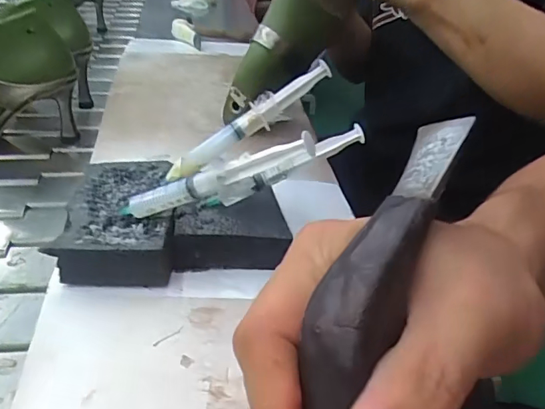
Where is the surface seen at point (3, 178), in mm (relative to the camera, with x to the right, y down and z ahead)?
(-311, -29, 561)

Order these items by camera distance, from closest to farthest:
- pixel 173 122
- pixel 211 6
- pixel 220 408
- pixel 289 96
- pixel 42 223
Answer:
pixel 220 408
pixel 289 96
pixel 42 223
pixel 173 122
pixel 211 6

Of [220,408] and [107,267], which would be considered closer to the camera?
[220,408]

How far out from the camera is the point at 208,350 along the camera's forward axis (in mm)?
302

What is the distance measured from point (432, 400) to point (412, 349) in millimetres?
15

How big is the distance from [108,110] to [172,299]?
1.193ft

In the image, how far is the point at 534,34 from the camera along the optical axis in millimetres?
474

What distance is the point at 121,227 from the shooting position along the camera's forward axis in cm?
35.5

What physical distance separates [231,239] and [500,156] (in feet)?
1.62

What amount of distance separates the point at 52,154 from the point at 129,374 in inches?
16.35

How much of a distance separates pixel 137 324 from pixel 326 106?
65.3cm

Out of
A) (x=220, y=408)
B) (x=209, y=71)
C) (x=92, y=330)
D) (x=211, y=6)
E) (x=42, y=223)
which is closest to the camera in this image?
(x=220, y=408)

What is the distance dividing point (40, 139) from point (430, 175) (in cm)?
60.7

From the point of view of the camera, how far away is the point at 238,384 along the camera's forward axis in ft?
0.92

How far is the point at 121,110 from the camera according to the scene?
2.046 feet

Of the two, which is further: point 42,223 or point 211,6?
point 211,6

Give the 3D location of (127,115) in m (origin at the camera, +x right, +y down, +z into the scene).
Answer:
(-0.182, -0.111, 0.617)

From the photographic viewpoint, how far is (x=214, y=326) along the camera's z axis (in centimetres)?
31.8

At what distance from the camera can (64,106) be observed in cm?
61.8

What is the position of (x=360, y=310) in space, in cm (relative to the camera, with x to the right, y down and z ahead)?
(2.5, 3.0, 13.3)

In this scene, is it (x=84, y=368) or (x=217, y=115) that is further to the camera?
(x=217, y=115)

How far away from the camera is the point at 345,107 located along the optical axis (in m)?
0.91

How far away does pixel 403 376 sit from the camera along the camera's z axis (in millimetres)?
127
